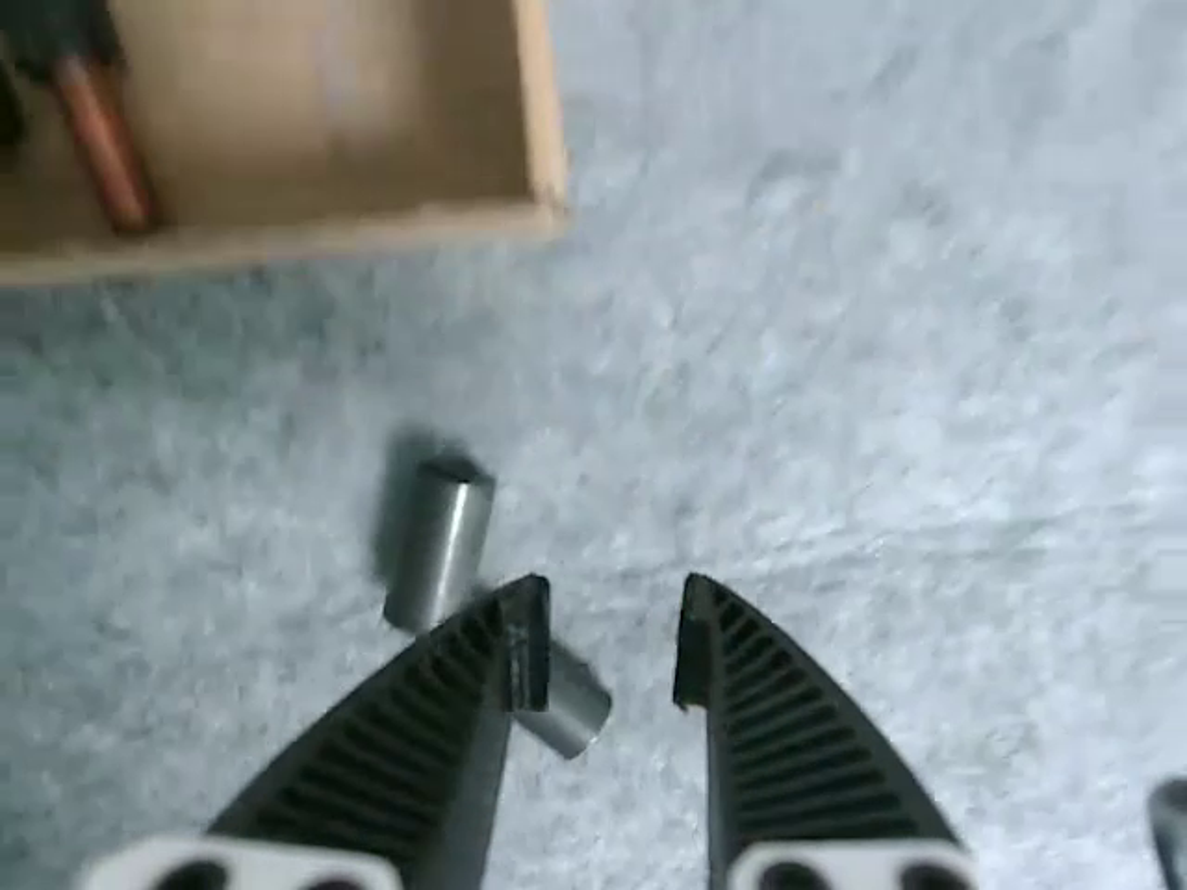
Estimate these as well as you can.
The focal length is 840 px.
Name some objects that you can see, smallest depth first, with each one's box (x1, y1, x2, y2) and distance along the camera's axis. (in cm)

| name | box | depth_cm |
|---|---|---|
| dark metal object | [210, 577, 549, 890] | 8.3 |
| dark metal object | [673, 575, 955, 888] | 9.8 |
| orange and black tool | [0, 0, 161, 235] | 14.6 |
| metal cylinder | [52, 56, 161, 235] | 14.9 |
| dark metal object | [0, 69, 26, 152] | 15.7 |
| metal cylinder | [384, 458, 495, 634] | 16.4 |
| metal cylinder | [516, 642, 612, 760] | 17.6 |

